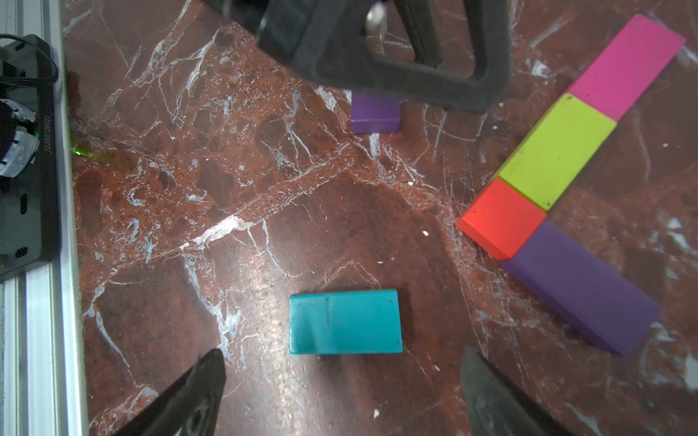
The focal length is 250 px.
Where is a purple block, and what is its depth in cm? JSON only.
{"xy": [602, 305], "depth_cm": 11.6}
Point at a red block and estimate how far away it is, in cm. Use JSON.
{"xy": [502, 218], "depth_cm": 12.9}
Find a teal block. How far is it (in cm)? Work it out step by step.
Location: (338, 323)
Endpoints: (289, 323), (399, 321)
Span in pixels = √((399 − 289)² + (323 − 321)²) = 110 px
Physical span ≈ 6.0 cm
Depth = focal length × physical span ÷ span in pixels = 250 × 6.0 ÷ 110 = 13.6 cm
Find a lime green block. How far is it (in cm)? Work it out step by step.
Location: (561, 144)
Endpoints: (521, 193), (590, 106)
Span in pixels = √((590 − 521)² + (193 − 106)²) = 111 px
Physical span ≈ 5.9 cm
Depth = focal length × physical span ÷ span in pixels = 250 × 5.9 ÷ 111 = 13.3 cm
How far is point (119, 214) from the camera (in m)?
0.183
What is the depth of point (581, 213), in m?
0.138
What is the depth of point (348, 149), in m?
0.166
